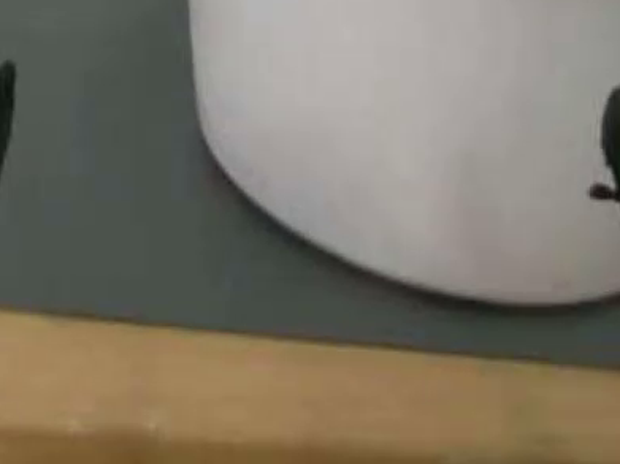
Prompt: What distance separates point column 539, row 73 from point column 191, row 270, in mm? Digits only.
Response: 113

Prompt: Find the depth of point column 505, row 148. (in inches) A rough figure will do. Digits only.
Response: 9

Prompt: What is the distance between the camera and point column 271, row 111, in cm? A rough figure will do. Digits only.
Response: 23

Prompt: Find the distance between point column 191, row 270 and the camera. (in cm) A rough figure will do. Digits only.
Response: 24

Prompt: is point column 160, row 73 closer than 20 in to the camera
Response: Yes.

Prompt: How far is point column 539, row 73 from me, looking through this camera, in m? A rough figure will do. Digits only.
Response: 0.21

